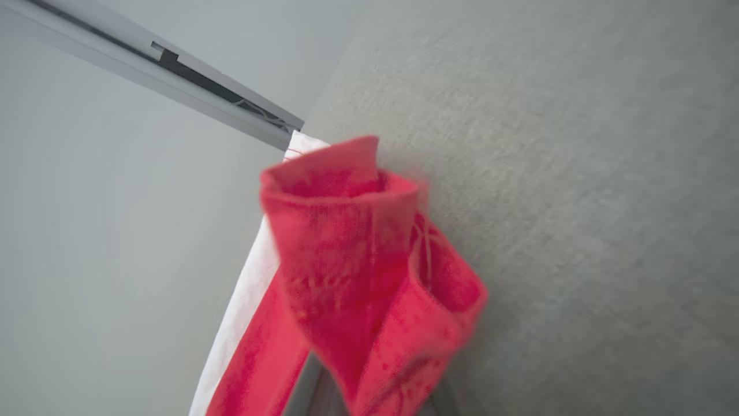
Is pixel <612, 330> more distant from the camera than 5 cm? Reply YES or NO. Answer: YES.
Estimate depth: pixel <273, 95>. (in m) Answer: 0.519
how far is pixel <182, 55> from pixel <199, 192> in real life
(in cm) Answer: 24.0
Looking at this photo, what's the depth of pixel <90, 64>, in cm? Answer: 38.5
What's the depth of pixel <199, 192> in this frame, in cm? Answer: 54.9
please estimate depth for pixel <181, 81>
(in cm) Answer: 44.5
